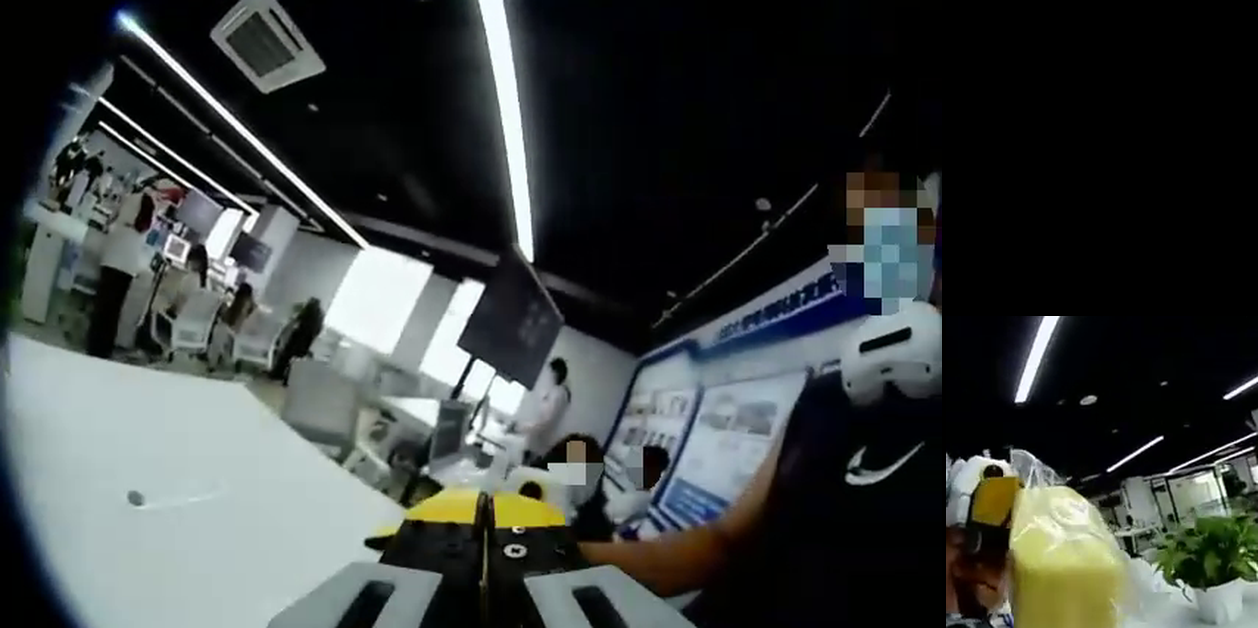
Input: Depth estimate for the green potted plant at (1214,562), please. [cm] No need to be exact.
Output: 64
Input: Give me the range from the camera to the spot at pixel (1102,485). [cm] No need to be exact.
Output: 627
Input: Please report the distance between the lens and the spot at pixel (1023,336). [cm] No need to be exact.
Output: 218
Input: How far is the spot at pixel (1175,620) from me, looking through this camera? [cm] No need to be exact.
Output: 81
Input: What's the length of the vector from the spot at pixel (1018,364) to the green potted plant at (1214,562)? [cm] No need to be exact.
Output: 254
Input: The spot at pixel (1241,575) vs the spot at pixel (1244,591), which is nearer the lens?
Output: spot at pixel (1241,575)
